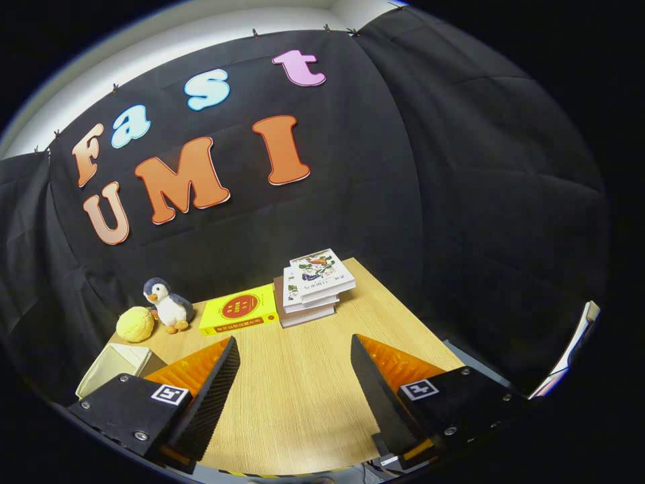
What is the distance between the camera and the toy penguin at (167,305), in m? 0.576 meters, roughly.
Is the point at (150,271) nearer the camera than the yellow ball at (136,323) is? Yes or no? No.
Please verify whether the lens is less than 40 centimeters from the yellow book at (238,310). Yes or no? No.
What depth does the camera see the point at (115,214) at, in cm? Its depth is about 64.4 centimeters.
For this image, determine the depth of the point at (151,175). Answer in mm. Looks like 637 millimeters.
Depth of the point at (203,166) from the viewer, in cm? It's about 68.1 centimeters away.
